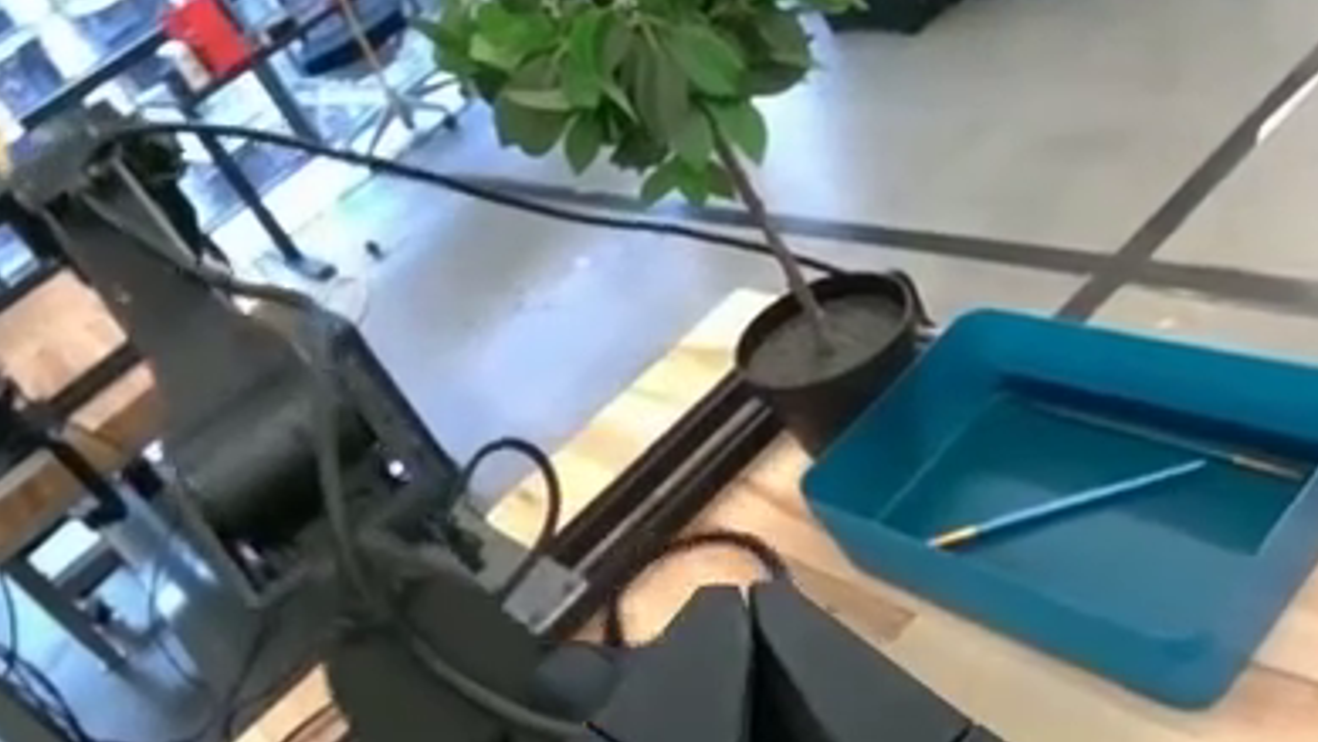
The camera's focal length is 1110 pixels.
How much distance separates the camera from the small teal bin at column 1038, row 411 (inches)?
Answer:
about 28.0 in
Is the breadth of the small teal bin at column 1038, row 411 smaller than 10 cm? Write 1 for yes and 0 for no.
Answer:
0
